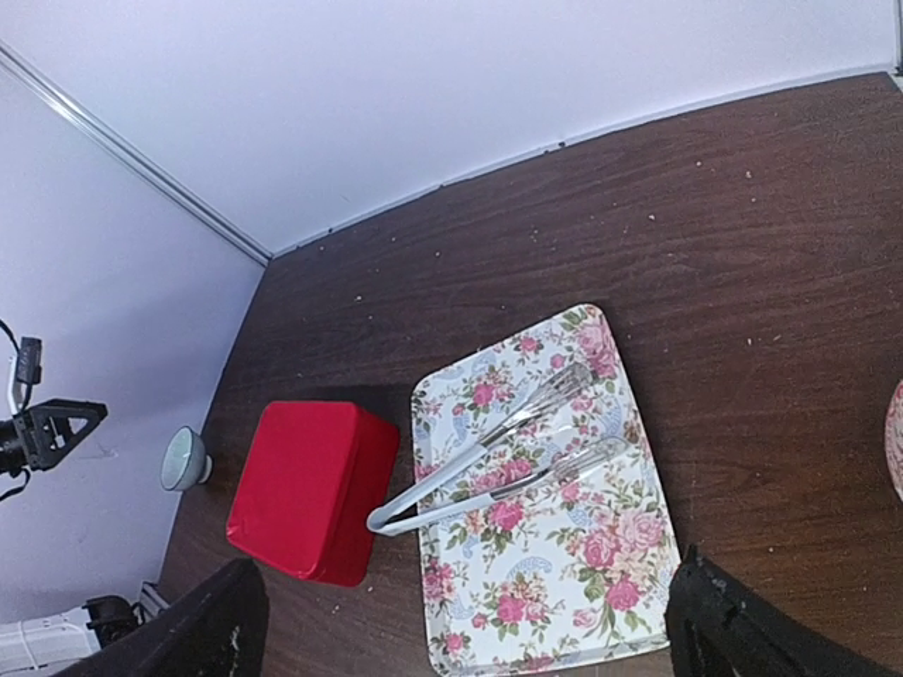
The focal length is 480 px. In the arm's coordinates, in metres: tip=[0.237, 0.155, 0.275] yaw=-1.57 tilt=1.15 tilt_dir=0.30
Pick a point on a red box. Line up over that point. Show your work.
Red box: pixel (320, 459)
Spot straight below the gripper: (679, 608)
Gap right in the image ≈ -0.300 m
Gap up in the image ≈ 0.165 m
Image right, in the arm's axes = (cos(yaw), sin(yaw)) = (cos(-1.57), sin(-1.57)) = (0.001, -1.000)
Image up, in the arm's axes = (-sin(yaw), cos(yaw)) = (1.000, 0.001)
Move = gap right × image right + gap up × image up = -0.300 × (0.001, -1.000) + 0.165 × (1.000, 0.001) = (0.165, 0.300) m
New position = tip + move = (0.237, 0.155) + (0.165, 0.300) = (0.402, 0.455) m
Distance to move = √(0.165² + 0.300²) = 0.342 m
Lined up before the move (within 0.02 m)? 0.342 ≥ 0.02, so no
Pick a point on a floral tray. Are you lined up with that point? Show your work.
Floral tray: pixel (546, 581)
Spot straight below the gripper: (679, 608)
Gap right in the image ≈ -0.098 m
Gap up in the image ≈ 0.037 m
Image right, in the arm's axes = (cos(yaw), sin(yaw)) = (cos(-1.57), sin(-1.57)) = (0.001, -1.000)
Image up, in the arm's axes = (-sin(yaw), cos(yaw)) = (1.000, 0.001)
Move = gap right × image right + gap up × image up = -0.098 × (0.001, -1.000) + 0.037 × (1.000, 0.001) = (0.037, 0.098) m
New position = tip + move = (0.237, 0.155) + (0.037, 0.098) = (0.274, 0.253) m
Distance to move = √(0.037² + 0.098²) = 0.105 m
Lined up (within 0.02 m)? 0.105 ≥ 0.02, so no
